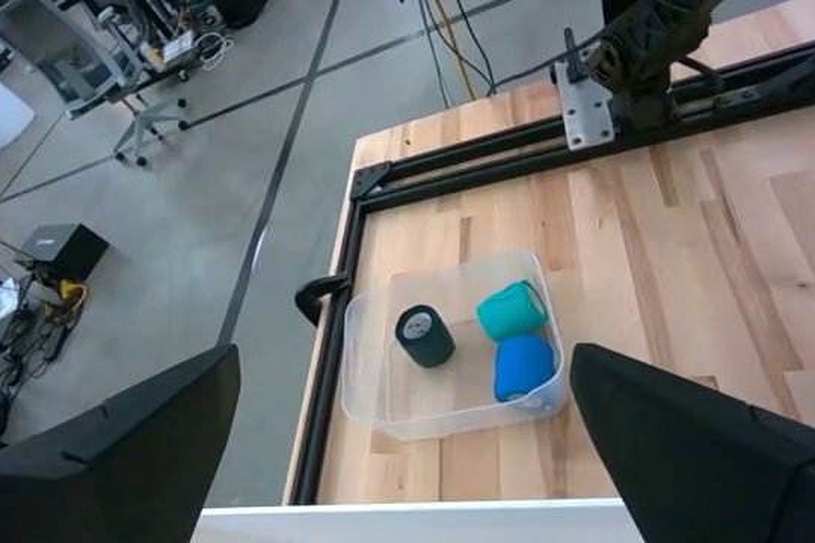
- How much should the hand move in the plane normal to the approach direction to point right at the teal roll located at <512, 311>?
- In the end effector's frame, pointing the fingers straight at the teal roll located at <512, 311> calls for a shift of 12.5 centimeters to the right and 12.7 centimeters down.
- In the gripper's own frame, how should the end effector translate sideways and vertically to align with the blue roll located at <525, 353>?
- To line the gripper up with the blue roll located at <525, 353> in its own frame, it should move 13.0 centimeters to the right and 15.3 centimeters down.
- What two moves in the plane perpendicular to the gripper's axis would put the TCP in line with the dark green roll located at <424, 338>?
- You'd move 4.9 centimeters to the right and 16.6 centimeters down.
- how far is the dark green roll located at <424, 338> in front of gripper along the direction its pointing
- That'd be 33.4 centimeters.
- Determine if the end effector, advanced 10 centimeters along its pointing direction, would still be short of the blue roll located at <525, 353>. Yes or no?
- Yes.
